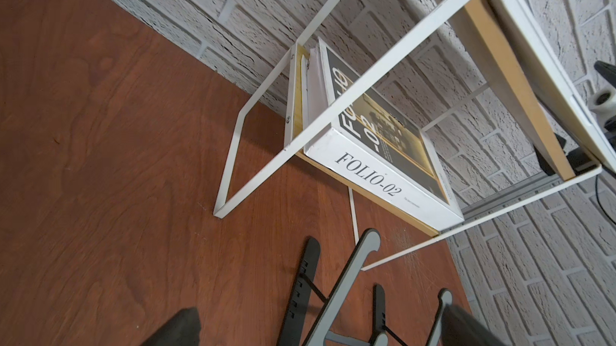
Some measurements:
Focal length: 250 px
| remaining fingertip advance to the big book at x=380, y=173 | 18.4 centimetres. |
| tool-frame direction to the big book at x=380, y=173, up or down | Down. |
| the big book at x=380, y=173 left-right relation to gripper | Right. |
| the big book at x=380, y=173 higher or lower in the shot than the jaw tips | Higher. |
